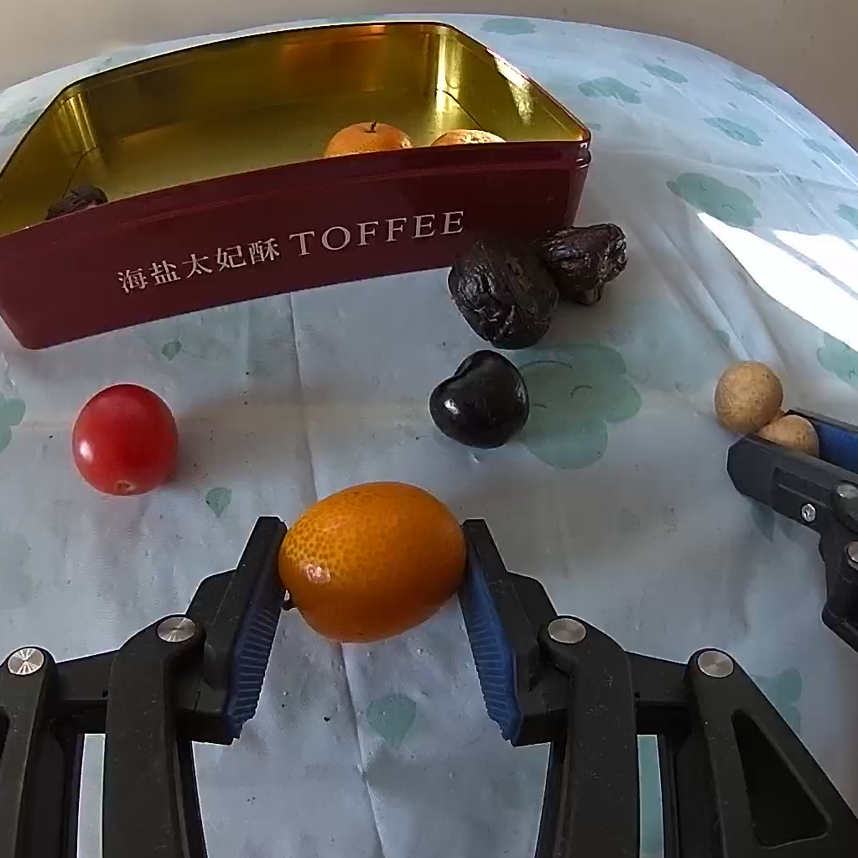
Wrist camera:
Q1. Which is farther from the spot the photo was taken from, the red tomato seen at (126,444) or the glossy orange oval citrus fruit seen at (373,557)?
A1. the red tomato

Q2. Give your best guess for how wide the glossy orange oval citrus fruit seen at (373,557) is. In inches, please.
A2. 1.5 in

